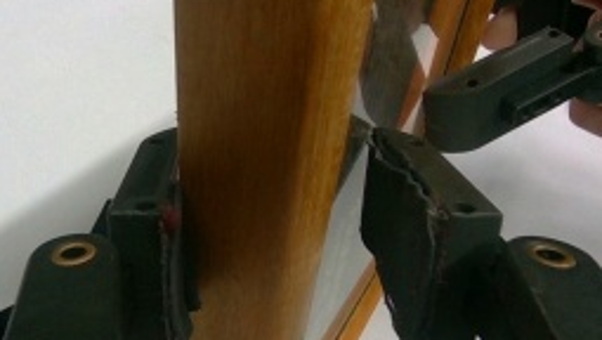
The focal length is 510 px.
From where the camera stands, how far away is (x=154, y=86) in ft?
0.91

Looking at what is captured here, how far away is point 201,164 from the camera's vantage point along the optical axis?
75 millimetres

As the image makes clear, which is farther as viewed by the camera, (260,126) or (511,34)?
(511,34)

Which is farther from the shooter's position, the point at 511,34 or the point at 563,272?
the point at 511,34

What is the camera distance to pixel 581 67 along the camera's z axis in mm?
146

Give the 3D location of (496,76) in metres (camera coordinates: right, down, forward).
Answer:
(0.051, -0.025, 0.141)

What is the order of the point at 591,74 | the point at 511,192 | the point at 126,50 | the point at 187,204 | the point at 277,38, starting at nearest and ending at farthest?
1. the point at 277,38
2. the point at 187,204
3. the point at 591,74
4. the point at 126,50
5. the point at 511,192

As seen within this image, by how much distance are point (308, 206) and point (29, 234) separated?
0.16m

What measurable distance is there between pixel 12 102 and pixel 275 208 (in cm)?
21.6

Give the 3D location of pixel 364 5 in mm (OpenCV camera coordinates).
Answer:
(7, -19, 61)

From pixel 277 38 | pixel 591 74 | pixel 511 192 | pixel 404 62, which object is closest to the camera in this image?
pixel 277 38

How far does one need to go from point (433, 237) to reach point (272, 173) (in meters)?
0.03

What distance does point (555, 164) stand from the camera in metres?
0.35

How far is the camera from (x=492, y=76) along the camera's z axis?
141mm

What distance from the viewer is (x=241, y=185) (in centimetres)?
7.3

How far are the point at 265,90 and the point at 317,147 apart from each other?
1.0 centimetres

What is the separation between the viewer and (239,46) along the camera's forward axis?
6.3cm

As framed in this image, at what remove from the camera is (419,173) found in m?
0.09

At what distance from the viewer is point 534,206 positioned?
316 millimetres

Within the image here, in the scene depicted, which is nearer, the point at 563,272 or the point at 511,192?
the point at 563,272

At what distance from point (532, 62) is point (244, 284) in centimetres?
10.2

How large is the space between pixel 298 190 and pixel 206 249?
22mm

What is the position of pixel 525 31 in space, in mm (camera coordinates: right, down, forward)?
(82, -51, 200)
